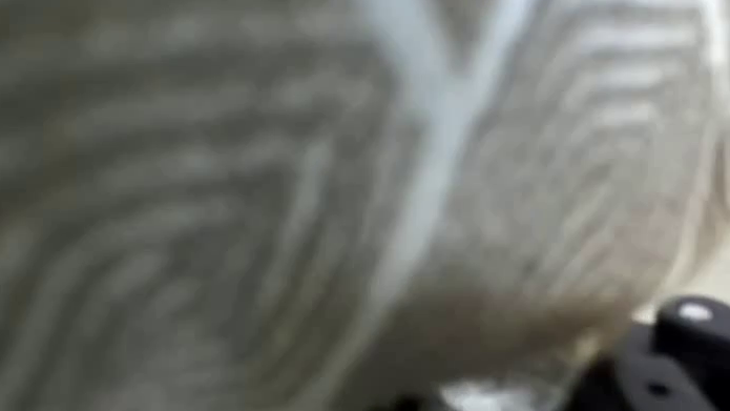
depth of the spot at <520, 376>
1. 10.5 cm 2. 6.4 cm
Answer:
1.
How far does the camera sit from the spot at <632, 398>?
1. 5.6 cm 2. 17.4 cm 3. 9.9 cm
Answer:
3.
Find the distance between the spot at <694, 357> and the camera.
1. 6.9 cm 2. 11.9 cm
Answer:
2.
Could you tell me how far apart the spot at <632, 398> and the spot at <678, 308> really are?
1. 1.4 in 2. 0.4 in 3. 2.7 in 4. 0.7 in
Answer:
1.
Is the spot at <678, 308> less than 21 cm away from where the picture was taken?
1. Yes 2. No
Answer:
1.
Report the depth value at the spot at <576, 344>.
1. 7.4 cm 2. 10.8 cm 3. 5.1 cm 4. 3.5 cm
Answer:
2.
